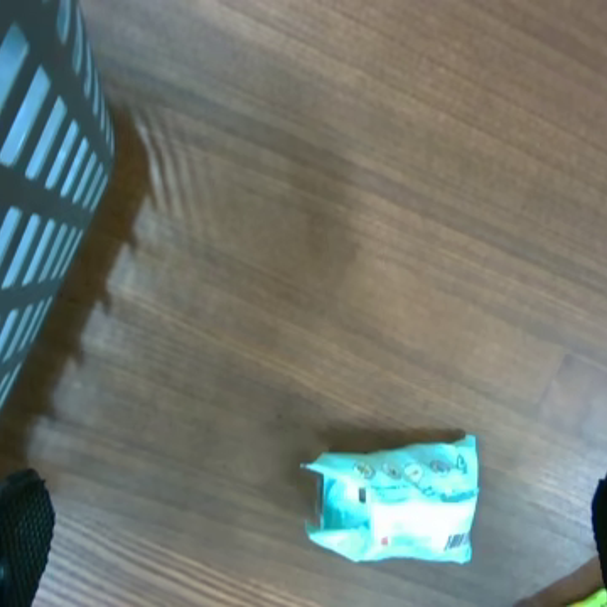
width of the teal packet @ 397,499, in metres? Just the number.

0.060

